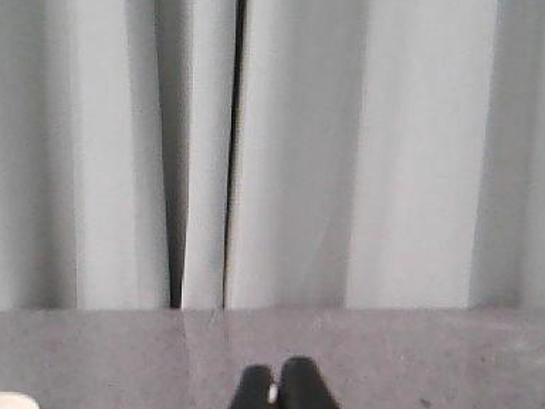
Prompt: Distance from camera to pixel 182,262: does it exceed 2 m?
Response: No

Prompt: Please report the distance between the lens and pixel 422,173. Give it in m. Digits only.
Response: 0.667

Prompt: Pixel 521,377 and pixel 294,188: which one is nearer to the camera?
Response: pixel 521,377

Prompt: Can you tell how far pixel 37,159 is from the camera (m)? Digits only.
Response: 0.680

Prompt: Does the camera see pixel 209,124 at a greater distance than pixel 542,396?
Response: Yes

Prompt: For the log: distance between pixel 294,188 and pixel 209,124 (m)? Digits only.
Response: 0.102

